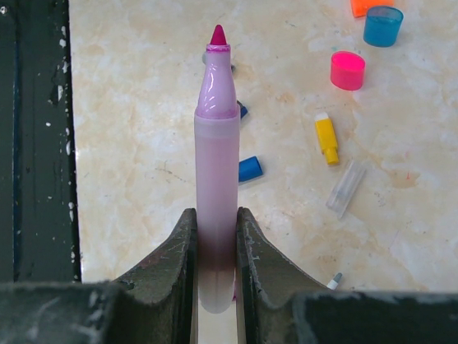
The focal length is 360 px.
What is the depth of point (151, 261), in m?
0.09
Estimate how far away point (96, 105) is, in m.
0.35
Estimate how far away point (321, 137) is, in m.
0.28
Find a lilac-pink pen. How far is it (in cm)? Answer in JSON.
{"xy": [218, 108], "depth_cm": 10.3}
